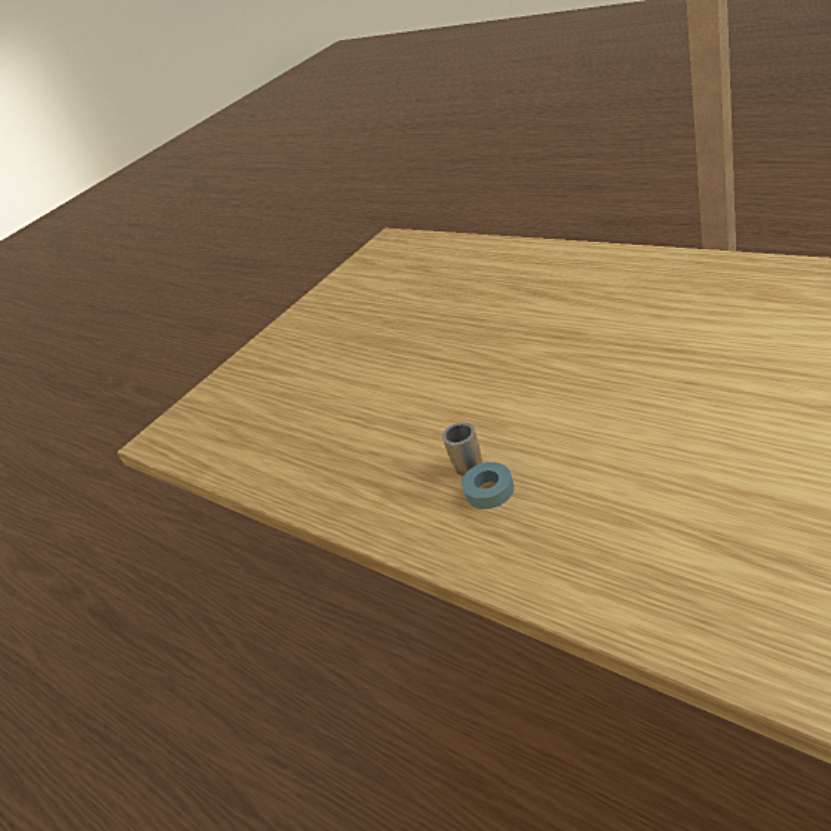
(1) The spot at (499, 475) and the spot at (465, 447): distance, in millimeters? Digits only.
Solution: 55
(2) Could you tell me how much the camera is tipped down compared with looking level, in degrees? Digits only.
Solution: 36
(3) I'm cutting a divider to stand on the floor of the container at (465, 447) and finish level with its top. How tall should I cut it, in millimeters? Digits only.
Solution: 54
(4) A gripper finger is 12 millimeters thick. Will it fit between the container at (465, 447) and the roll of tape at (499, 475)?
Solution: Nope
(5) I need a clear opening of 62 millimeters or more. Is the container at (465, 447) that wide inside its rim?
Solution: Nope
